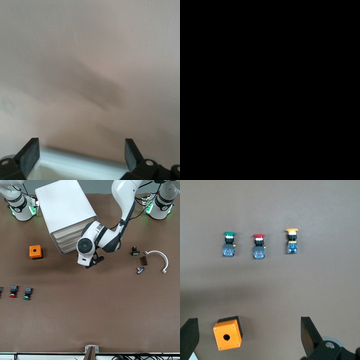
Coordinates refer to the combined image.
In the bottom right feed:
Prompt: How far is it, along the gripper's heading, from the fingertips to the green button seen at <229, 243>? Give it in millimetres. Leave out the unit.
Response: 409

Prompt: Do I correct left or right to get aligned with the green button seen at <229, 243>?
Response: left

